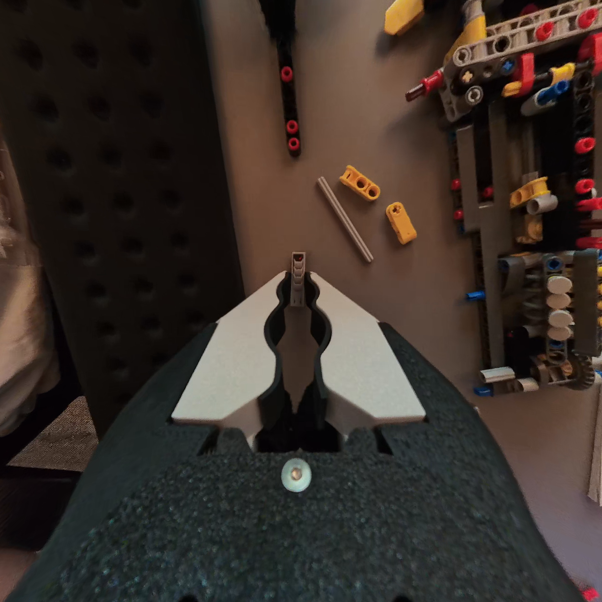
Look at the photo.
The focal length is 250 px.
Question: Quick one: how much further out is the surface at 63,367 than the surface at 416,58?
(1) 7 in
(2) 4 in
(3) 3 in
Answer: 2

Question: Depth estimate for the surface at 563,387, please.
(1) 3 in
(2) 4 in
(3) 6 in
Answer: 3

Question: Which is farther away in this picture, the surface at 58,307 or the surface at 518,455?
(1) the surface at 58,307
(2) the surface at 518,455
Answer: 2

